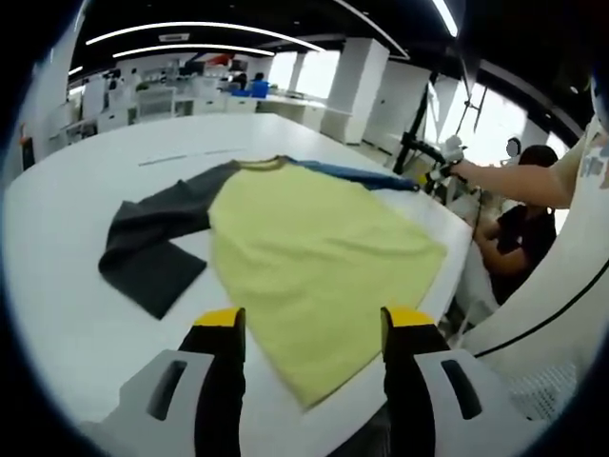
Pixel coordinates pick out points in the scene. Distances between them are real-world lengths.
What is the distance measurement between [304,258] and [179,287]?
0.492 feet

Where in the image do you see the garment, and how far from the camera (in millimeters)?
(314, 248), 263 millimeters

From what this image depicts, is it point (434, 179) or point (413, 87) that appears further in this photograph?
point (413, 87)

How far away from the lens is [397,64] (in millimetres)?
3297

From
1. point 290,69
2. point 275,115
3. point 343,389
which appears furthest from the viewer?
point 290,69

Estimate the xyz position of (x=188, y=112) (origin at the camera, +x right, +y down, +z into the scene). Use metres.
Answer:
(-1.421, -1.293, 1.730)

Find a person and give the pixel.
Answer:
(519,228)

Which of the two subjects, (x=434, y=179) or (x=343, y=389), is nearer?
(x=343, y=389)

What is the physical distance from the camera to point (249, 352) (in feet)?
0.472

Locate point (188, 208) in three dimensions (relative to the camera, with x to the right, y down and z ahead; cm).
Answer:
(-17.5, -2.3, 24.7)

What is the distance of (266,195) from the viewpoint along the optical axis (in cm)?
33.4

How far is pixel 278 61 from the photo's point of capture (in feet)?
15.934

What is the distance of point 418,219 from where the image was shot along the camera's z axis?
0.408 metres

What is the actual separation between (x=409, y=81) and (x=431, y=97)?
4.209 m

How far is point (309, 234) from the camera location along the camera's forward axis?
0.282 meters

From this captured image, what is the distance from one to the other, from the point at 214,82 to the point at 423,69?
167.63 inches

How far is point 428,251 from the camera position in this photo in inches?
12.41

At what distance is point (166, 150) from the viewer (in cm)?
39.7

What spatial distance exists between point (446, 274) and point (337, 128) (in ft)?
13.835
